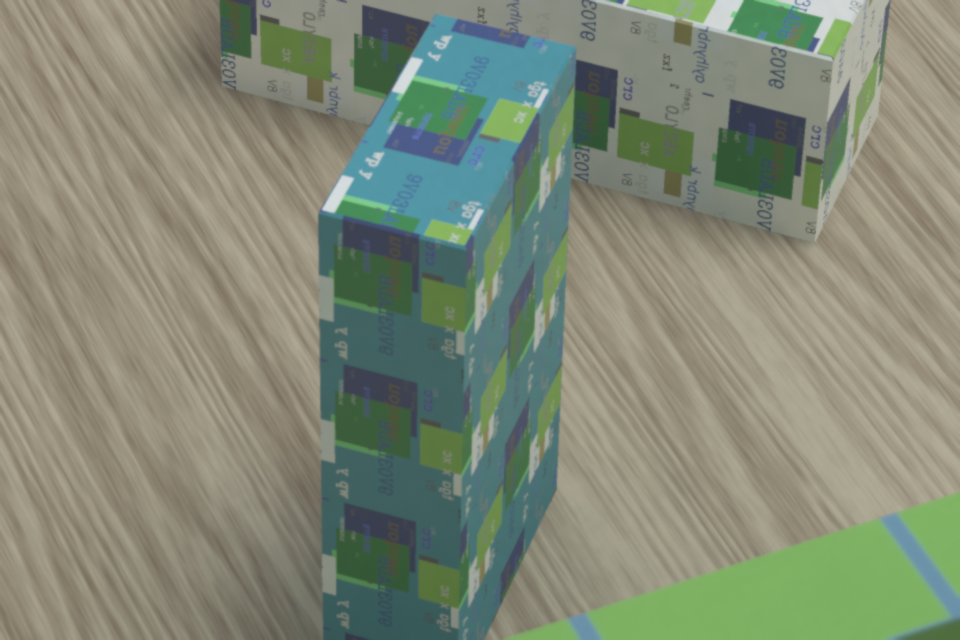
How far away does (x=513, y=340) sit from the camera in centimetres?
105.9

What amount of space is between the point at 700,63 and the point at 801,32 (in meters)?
0.033

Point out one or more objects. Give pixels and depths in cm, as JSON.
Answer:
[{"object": "box", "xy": [444, 335], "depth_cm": 100.8}]

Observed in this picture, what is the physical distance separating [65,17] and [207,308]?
0.152 meters

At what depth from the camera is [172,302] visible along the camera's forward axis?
1.215 m

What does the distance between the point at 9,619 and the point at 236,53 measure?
24.1 cm

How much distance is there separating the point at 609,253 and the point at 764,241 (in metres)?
0.049

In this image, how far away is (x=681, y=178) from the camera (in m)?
1.243

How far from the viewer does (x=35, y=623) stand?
3.660ft

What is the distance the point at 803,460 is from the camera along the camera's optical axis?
1.169 meters

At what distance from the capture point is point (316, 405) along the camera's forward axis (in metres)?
1.183

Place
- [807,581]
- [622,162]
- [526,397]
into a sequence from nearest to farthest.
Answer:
[807,581] < [526,397] < [622,162]

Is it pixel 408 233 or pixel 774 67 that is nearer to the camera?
pixel 408 233

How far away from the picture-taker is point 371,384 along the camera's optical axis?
3.374 ft

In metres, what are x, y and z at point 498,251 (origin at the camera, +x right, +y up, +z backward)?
(0.005, 0.018, -1.018)

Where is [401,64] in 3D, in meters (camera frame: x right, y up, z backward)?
(-0.025, 0.081, -1.255)

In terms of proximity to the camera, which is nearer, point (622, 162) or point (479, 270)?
point (479, 270)

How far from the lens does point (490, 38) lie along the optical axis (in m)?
1.047
